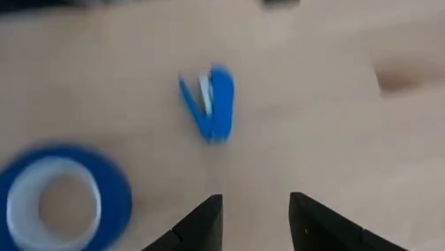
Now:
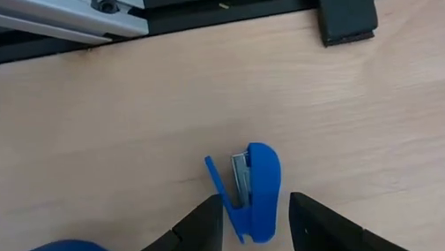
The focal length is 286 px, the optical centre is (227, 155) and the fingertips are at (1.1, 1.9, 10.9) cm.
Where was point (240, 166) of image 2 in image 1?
[205, 85]
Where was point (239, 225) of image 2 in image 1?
[205, 129]
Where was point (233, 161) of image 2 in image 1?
[199, 81]
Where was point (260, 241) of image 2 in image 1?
[221, 139]
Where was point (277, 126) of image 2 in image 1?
[232, 57]
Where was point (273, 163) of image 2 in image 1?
[229, 84]
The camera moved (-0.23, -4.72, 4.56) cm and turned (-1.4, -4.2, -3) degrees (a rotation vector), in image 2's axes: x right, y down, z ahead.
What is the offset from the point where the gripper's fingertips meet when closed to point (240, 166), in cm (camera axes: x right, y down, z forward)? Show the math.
Same point in image 1: (205, 85)
Lens distortion: small
Without the rotation = (205, 85) rotated by (1.4, 4.2, 3) degrees = (230, 77)
Shift in y = 77 − 166 = -89 px
Pixels from centre = 77 − 155 = -78 px
Depth = (focal length × move down − pixels from centre × move ahead) ÷ shift = (286 × (-4.72) − (-78) × 4.56) ÷ (-89) = (-1349.92 − (-355.68)) ÷ (-89) = -994.24 ÷ (-89) = 11.2 cm
Right of the camera = (x − centre x) × depth ÷ focal length = (240 − 227) × 11.2 ÷ 286 = 0.5 cm
Down from the camera = (y − centre y) × depth ÷ focal length = (166 − 155) × 11.2 ÷ 286 = 0.4 cm
From the fingertips = (right, down, depth) − fingertips = (0.5, 0.4, 11.2) − (1.1, 1.9, 10.9) = (-0.6, -1.5, 0.3) cm
Between the fingers? maybe
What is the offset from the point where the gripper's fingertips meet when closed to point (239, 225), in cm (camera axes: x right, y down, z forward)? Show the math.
Same point in image 1: (205, 129)
Lens distortion: small
Without the rotation = (205, 129) rotated by (1.4, 4.2, 3) degrees = (228, 121)
Shift in y = 121 − 225 = -104 px
Pixels from centre = 121 − 155 = -34 px
Depth = (focal length × move down − pixels from centre × move ahead) ÷ shift = (286 × (-4.72) − (-34) × 4.56) ÷ (-104) = (-1349.92 − (-155.04)) ÷ (-104) = -1194.88 ÷ (-104) = 11.5 cm
Right of the camera = (x − centre x) × depth ÷ focal length = (239 − 227) × 11.5 ÷ 286 = 0.5 cm
Down from the camera = (y − centre y) × depth ÷ focal length = (225 − 155) × 11.5 ÷ 286 = 2.8 cm
From the fingertips = (right, down, depth) − fingertips = (0.5, 2.8, 11.5) − (1.1, 1.9, 10.9) = (-0.6, 0.9, 0.6) cm
Between the fingers? maybe
